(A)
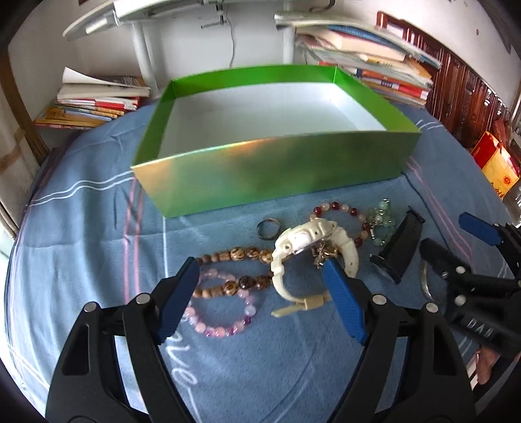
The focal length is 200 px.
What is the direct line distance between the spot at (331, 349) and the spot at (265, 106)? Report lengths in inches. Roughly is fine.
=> 13 inches
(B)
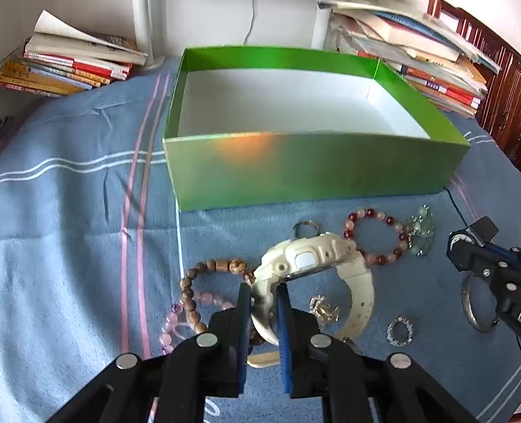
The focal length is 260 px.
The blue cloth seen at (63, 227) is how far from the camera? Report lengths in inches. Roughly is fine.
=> 7 inches
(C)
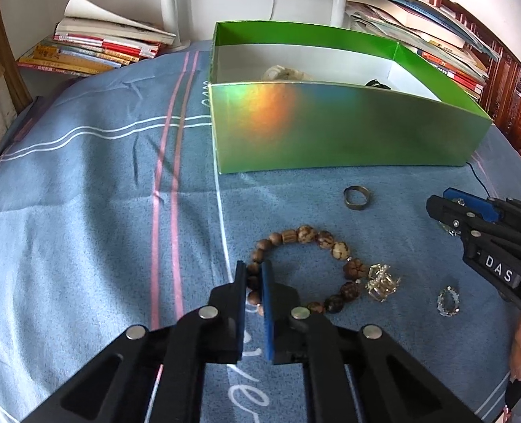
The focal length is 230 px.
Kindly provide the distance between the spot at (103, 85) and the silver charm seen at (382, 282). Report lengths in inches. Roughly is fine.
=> 17 inches
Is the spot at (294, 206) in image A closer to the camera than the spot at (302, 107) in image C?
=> nope
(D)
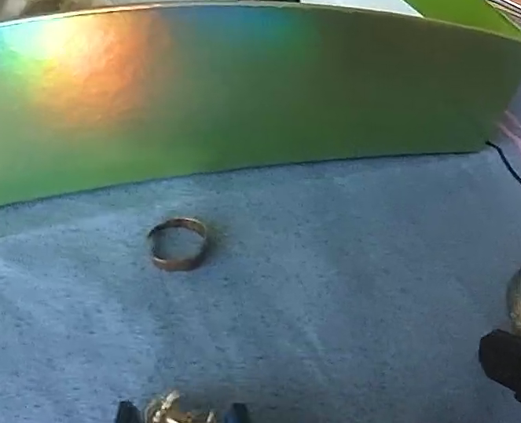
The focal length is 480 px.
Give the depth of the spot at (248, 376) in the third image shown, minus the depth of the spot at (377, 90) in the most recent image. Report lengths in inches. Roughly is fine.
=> -3 inches
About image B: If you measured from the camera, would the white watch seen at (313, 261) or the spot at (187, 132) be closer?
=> the white watch seen at (313, 261)
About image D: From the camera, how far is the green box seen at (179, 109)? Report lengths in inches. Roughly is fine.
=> 6 inches
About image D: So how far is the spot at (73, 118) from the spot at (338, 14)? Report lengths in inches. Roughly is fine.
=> 4 inches
